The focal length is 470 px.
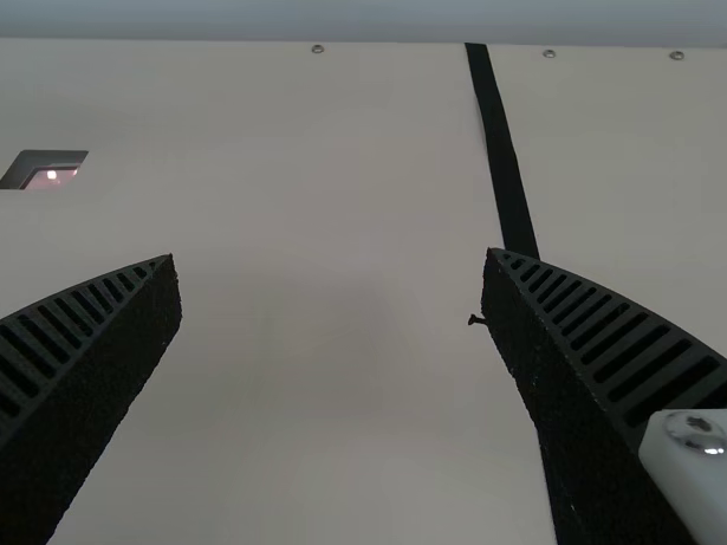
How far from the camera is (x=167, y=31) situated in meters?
0.560

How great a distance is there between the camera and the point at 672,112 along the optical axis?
17.44 inches

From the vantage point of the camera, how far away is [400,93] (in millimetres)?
463

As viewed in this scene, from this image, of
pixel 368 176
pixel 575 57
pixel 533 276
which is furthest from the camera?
pixel 575 57

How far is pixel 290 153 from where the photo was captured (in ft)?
1.340

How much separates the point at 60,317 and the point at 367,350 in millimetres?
218

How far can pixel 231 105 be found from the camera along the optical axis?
17.79 inches

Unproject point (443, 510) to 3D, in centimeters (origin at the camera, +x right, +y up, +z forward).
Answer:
(4.1, -12.2, 23.9)

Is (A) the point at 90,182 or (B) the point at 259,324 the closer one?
(B) the point at 259,324

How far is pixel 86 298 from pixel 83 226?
312mm

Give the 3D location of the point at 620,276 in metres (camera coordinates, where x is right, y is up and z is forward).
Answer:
(0.181, -0.002, 0.327)

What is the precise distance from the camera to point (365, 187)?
1.253ft

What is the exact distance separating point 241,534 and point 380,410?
0.314 feet

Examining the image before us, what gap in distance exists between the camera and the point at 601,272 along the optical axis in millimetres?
329

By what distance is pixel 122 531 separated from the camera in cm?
23.3

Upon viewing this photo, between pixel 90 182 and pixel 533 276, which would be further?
pixel 90 182

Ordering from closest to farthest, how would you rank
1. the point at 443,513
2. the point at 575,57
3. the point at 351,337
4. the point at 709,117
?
the point at 443,513
the point at 351,337
the point at 709,117
the point at 575,57

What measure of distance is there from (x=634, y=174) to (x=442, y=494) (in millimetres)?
311

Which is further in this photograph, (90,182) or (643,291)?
(90,182)

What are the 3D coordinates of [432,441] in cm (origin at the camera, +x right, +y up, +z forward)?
(3.8, -9.4, 25.9)

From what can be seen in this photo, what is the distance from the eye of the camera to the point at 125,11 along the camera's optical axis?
0.545 metres

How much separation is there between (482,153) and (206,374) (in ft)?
0.948
